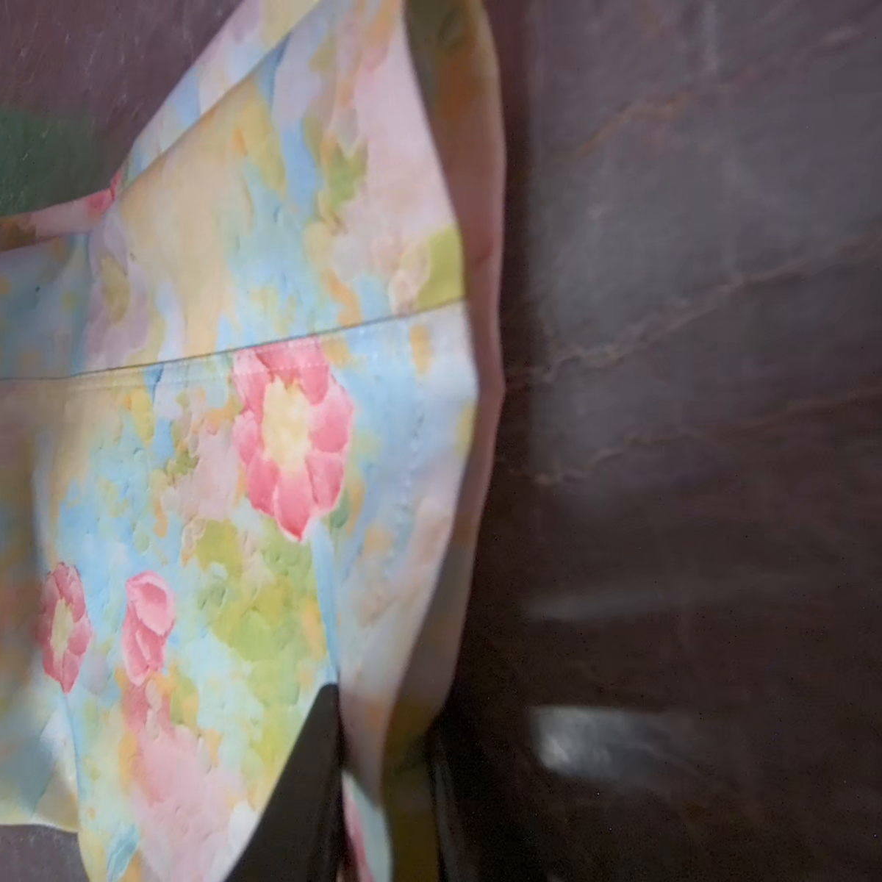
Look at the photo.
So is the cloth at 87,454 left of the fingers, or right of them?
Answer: Left
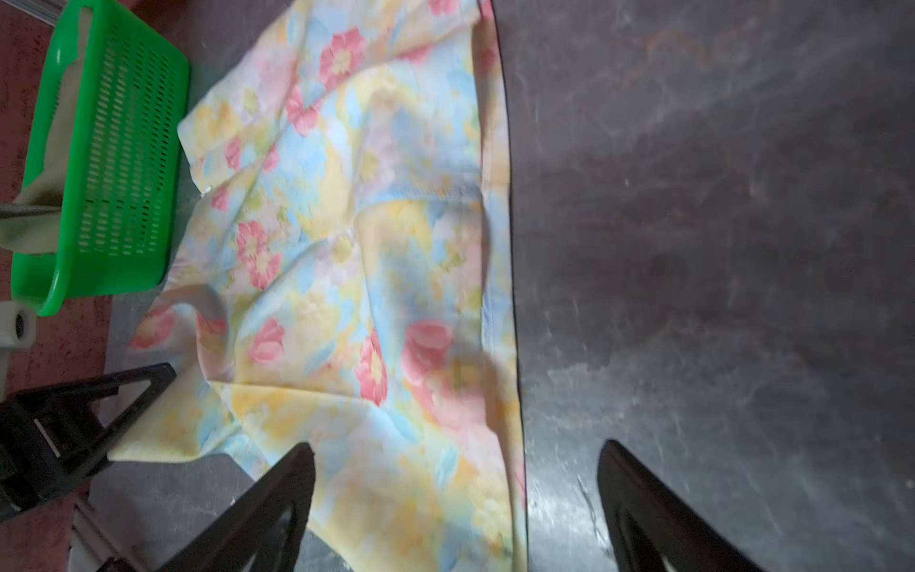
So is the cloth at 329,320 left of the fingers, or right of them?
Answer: Left
